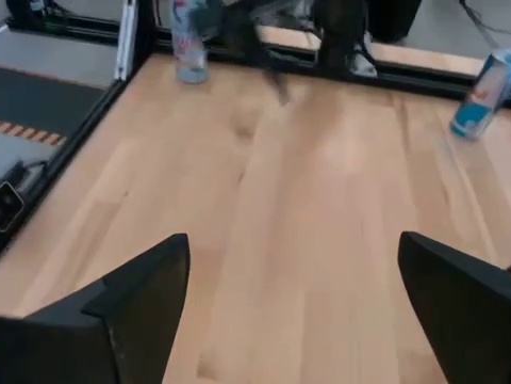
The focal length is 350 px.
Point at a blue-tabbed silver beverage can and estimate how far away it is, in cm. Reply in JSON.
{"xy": [507, 64], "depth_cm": 48.3}
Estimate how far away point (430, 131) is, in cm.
57.8
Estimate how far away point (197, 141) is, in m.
0.51
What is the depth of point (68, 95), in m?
1.74
